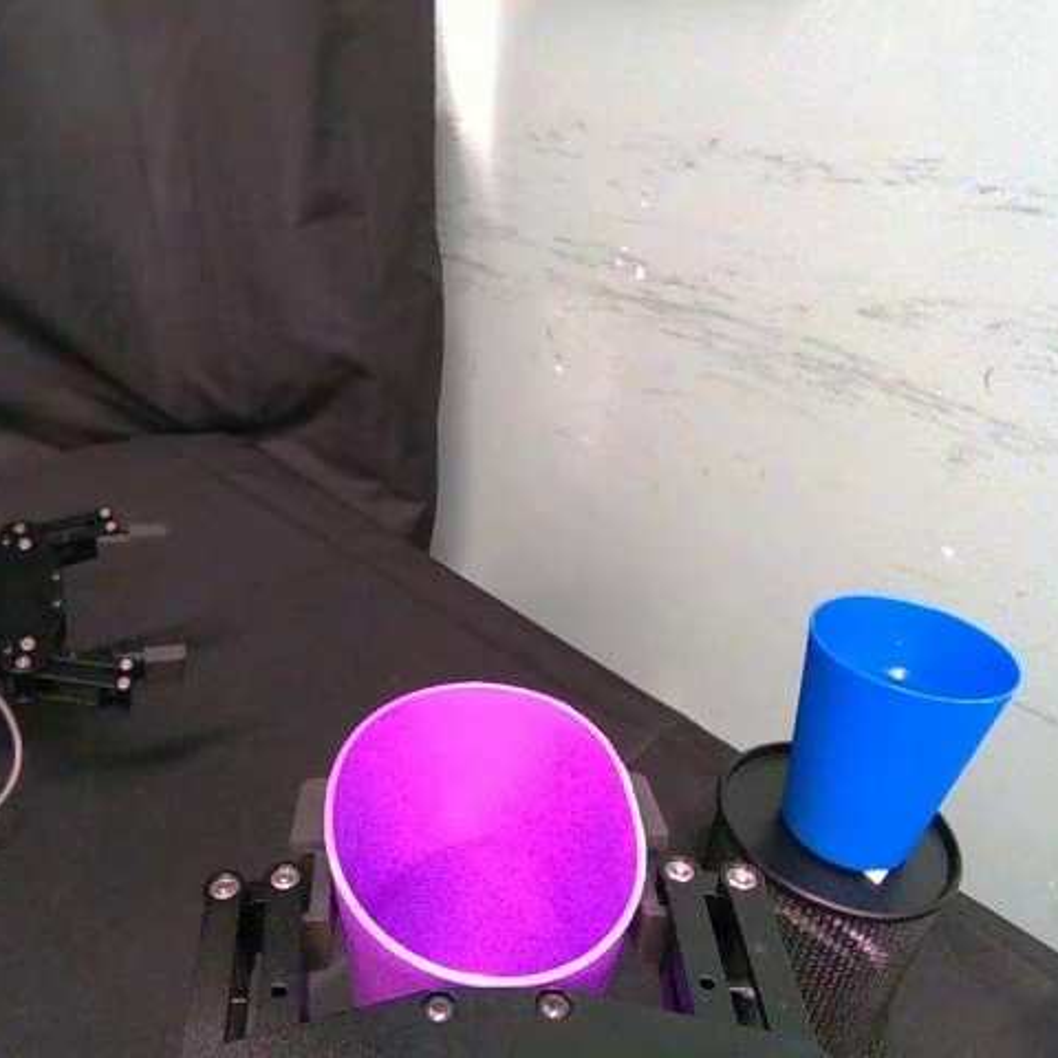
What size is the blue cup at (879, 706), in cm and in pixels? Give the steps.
Physical size ≈ 9.5 cm
Edges: (797, 836), (940, 611)
Apparent size = √((940 - 797)² + (836 - 611)²) = 267 px
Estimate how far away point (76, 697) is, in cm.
38.6
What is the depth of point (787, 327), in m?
0.69
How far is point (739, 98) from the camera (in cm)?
67.5
